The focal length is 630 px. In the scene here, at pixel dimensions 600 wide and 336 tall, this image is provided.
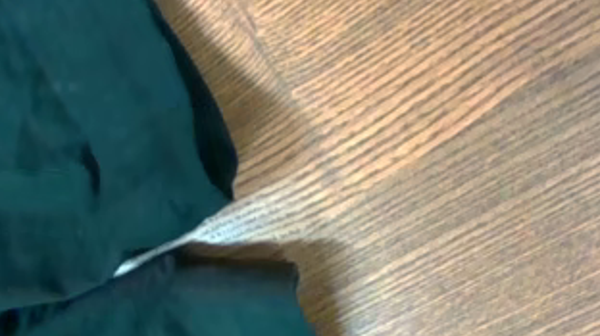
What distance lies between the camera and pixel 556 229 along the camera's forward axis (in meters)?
0.210

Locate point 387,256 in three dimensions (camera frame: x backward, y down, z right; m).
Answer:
(-0.226, 0.032, 0.032)

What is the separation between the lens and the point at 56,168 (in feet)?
0.833

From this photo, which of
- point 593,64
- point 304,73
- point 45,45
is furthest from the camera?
point 45,45

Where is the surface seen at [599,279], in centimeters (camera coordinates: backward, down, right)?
(-20.8, 3.7, 10.0)

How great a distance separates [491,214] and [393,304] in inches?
1.89

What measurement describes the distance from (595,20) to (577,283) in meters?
0.088

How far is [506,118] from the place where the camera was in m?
0.210

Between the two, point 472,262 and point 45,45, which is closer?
point 472,262

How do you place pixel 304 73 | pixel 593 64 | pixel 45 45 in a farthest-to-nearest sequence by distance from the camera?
1. pixel 45 45
2. pixel 304 73
3. pixel 593 64

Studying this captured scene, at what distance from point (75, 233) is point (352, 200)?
0.115m

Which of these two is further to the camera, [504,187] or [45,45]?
[45,45]

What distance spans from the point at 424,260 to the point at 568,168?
58mm

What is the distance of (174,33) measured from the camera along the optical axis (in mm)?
237

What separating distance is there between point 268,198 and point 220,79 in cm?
4.8

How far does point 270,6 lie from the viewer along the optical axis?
22.6cm

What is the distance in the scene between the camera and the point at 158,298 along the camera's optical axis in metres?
0.248

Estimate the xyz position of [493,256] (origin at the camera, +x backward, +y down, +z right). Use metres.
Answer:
(-0.216, 0.031, 0.067)

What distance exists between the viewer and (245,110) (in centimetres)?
23.3

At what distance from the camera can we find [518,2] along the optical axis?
0.672 feet

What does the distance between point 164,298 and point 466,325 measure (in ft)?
0.377

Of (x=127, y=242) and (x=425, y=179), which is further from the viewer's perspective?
(x=127, y=242)

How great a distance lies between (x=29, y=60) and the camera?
0.823 feet
